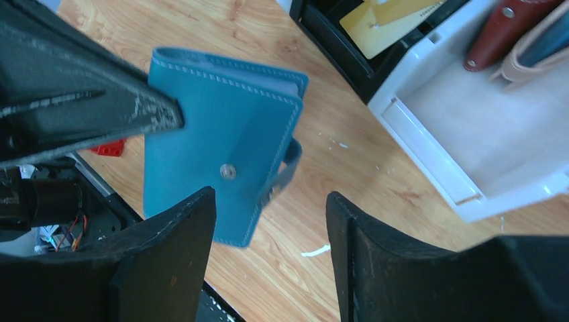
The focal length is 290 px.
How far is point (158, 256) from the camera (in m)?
0.081
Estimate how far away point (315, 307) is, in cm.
28.0
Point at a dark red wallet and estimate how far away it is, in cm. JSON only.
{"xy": [516, 16], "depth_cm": 16.2}
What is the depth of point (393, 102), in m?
0.225
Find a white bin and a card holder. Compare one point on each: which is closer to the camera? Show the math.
White bin: at (480, 134), depth ≈ 24.0 cm
Card holder: at (239, 96), depth ≈ 13.6 cm
Comparison: 13.6 < 24.0
Closer: card holder
